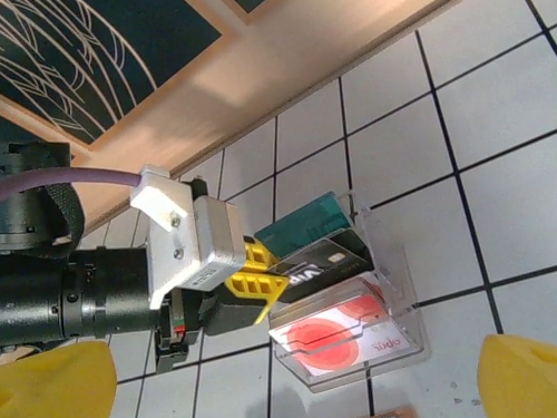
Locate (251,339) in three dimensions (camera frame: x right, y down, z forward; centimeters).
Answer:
(-2.6, 12.6, 42.8)

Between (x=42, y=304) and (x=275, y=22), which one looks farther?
(x=275, y=22)

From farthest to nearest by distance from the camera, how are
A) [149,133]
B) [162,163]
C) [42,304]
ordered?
1. [162,163]
2. [149,133]
3. [42,304]

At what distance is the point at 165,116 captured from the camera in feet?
2.09

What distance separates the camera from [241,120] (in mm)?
633

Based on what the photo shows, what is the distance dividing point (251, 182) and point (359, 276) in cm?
27.0

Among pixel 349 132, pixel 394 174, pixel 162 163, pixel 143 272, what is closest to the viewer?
pixel 143 272

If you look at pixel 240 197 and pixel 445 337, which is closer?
pixel 445 337

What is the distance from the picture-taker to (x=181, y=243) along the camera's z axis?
240 millimetres

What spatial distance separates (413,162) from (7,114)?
58.8 centimetres

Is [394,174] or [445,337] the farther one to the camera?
[394,174]

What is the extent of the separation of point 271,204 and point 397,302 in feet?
0.74

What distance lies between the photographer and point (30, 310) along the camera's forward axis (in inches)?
9.90

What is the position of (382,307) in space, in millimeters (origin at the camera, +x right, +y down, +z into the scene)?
(71, 66, 298)

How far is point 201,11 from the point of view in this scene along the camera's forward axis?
502 mm

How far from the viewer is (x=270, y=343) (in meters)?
0.41

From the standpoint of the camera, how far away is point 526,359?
7.6 cm

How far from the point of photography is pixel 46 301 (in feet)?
0.84

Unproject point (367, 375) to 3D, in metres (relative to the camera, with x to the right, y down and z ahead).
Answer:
(0.066, 0.124, 0.329)

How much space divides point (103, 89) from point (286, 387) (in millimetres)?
461

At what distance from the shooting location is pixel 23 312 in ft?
0.82

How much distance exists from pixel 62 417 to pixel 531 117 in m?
0.36

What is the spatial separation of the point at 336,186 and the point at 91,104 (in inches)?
15.45
